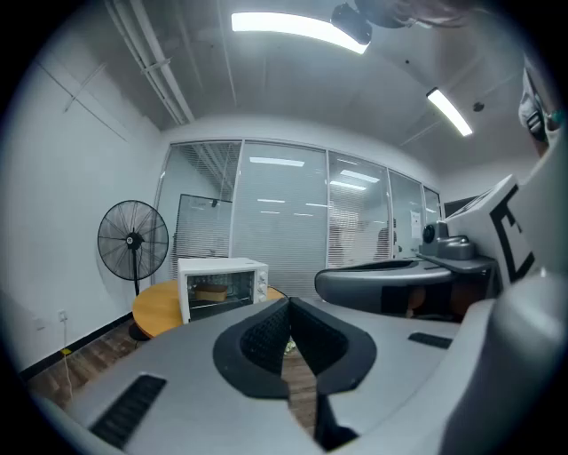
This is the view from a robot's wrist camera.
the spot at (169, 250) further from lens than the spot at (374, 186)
No
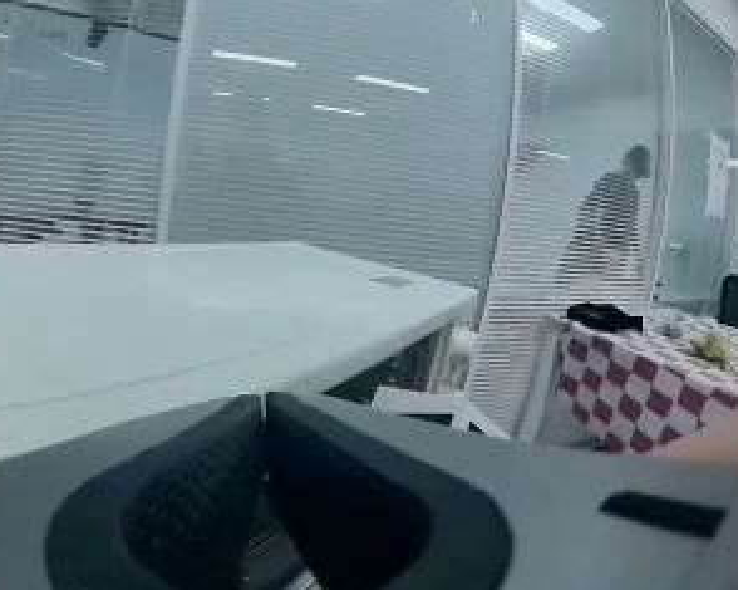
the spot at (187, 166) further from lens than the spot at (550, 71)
No
